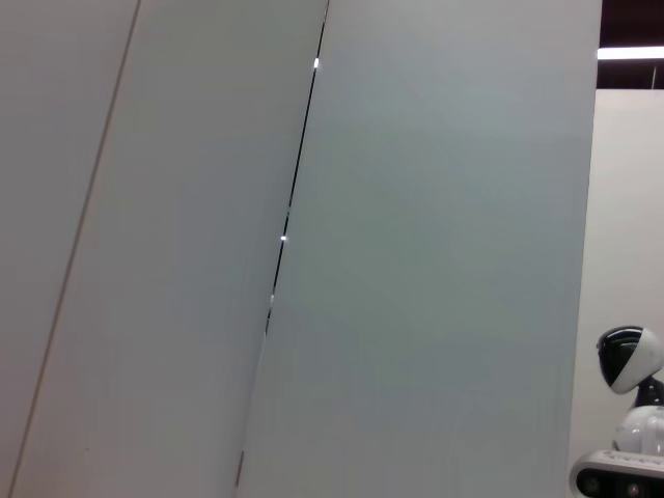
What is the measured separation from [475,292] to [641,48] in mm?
2878

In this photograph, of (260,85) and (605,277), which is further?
(605,277)

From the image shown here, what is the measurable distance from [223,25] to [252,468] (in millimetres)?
540

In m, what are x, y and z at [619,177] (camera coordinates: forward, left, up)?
(2.608, -1.206, 0.303)

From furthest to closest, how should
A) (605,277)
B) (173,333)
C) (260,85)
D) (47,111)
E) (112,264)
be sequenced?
(605,277)
(260,85)
(173,333)
(112,264)
(47,111)

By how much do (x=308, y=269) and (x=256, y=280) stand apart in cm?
8.0

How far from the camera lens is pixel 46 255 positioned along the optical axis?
0.475m

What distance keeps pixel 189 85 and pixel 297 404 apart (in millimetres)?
421

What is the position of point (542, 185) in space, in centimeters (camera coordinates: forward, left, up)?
(80.6, -27.6, 8.5)

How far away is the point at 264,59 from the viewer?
2.583 feet

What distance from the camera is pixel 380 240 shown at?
848mm

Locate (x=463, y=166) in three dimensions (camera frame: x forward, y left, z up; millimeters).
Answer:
(842, -184, 114)

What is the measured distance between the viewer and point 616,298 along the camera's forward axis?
2469 millimetres

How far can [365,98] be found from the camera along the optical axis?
35.84 inches

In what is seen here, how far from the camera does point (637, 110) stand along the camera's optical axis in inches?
105.48

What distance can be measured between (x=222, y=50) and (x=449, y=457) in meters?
0.534

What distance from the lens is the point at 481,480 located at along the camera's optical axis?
2.419ft

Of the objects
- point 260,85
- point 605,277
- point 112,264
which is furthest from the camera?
point 605,277

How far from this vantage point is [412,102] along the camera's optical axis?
888 mm

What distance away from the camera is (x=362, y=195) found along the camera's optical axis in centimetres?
87.3

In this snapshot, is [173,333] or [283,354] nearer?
[173,333]

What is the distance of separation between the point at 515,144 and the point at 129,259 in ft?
1.703

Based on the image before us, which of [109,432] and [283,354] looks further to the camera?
[283,354]
